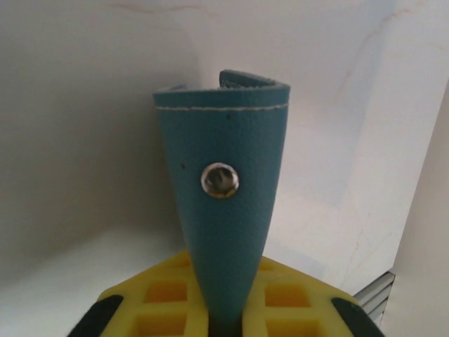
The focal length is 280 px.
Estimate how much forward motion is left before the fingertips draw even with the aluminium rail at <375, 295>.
22.2 centimeters
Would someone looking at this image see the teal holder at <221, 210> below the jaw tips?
No
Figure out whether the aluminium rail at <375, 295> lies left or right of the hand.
Right
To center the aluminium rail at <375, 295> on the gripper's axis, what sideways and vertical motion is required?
23.2 centimeters to the right and 29.2 centimeters down
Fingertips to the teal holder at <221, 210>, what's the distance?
4.8 centimeters
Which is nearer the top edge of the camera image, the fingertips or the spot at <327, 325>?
The fingertips
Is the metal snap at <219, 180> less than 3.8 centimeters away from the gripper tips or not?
No
